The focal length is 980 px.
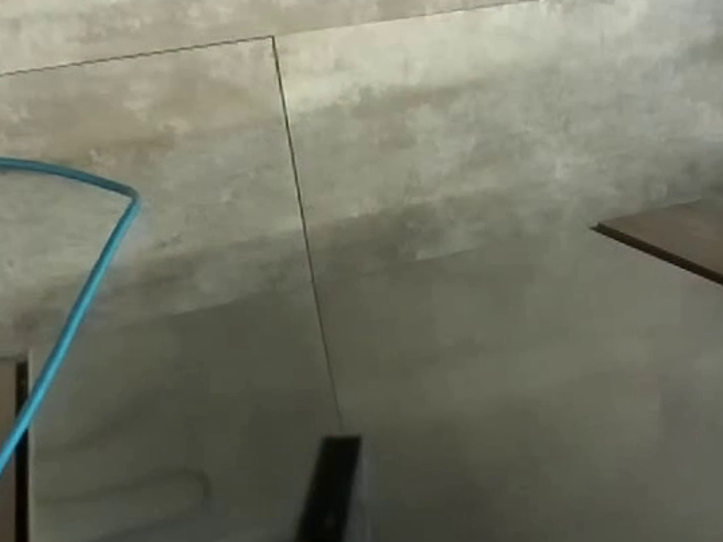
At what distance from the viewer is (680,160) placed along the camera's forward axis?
112.3cm

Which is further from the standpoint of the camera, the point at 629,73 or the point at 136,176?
the point at 629,73

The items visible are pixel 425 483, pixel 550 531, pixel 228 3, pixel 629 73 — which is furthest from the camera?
pixel 629 73

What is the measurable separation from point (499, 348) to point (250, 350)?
0.708 ft

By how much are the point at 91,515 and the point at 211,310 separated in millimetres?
346

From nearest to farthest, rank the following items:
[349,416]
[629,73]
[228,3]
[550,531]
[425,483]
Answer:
[550,531], [425,483], [349,416], [228,3], [629,73]

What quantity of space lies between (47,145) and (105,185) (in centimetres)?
6.4

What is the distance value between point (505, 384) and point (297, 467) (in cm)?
16.0

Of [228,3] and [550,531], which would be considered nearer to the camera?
[550,531]

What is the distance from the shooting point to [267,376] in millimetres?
775

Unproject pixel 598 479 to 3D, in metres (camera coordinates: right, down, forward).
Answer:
(0.136, 0.120, 0.550)

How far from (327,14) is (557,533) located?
0.643 meters

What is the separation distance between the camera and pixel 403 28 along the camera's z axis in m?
1.021

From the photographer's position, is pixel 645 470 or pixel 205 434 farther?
pixel 205 434

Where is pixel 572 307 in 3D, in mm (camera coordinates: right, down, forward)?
(174, 30, 798)

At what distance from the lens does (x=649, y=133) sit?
1.108 meters

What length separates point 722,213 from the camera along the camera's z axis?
98.0cm

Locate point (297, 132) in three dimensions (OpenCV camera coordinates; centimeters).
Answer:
(-6.4, -14.0, 102.2)

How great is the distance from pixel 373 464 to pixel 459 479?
0.203ft

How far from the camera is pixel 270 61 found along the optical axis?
1001 millimetres

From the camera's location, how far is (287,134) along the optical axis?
1.022 metres

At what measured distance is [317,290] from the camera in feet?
3.134

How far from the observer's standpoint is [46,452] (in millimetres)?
719
